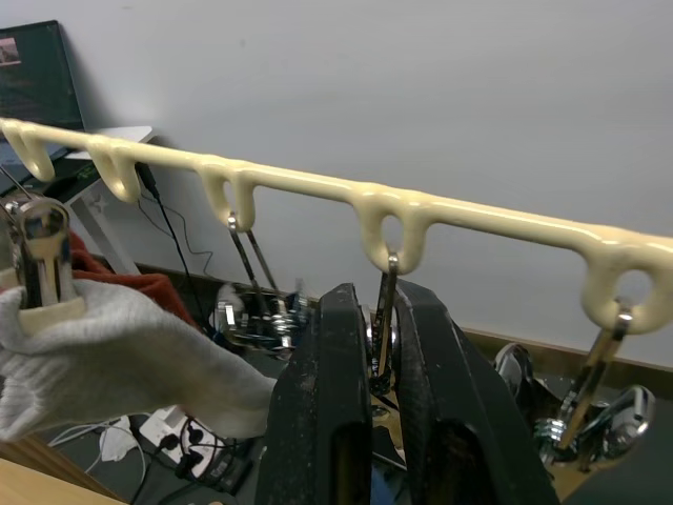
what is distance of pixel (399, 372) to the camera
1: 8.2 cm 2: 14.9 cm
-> 1
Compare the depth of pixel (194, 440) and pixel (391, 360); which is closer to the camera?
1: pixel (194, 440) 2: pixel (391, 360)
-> 2
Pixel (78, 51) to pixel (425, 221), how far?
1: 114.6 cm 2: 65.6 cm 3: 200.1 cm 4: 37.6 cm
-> 1
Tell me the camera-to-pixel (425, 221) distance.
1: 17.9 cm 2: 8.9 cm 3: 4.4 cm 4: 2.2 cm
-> 2
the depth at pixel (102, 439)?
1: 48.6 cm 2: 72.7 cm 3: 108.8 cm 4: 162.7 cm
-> 3
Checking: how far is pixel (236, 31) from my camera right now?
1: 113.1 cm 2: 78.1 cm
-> 2
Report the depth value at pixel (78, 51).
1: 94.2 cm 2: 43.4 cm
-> 1
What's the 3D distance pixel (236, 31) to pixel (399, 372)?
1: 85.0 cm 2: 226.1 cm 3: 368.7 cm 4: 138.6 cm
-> 1
